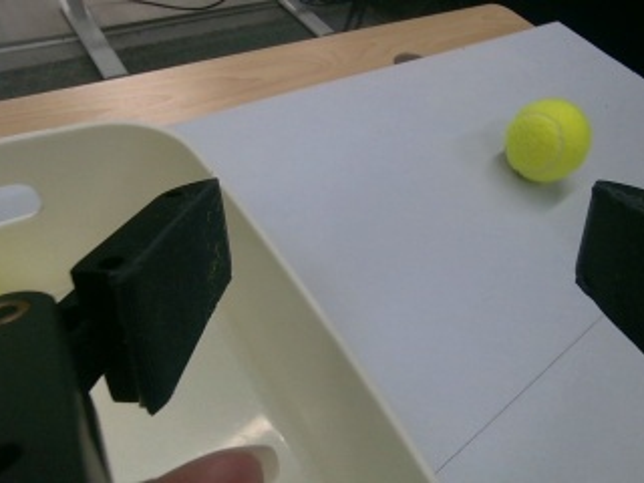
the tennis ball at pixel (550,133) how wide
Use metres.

0.063 m

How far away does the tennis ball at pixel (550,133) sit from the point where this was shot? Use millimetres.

330 mm

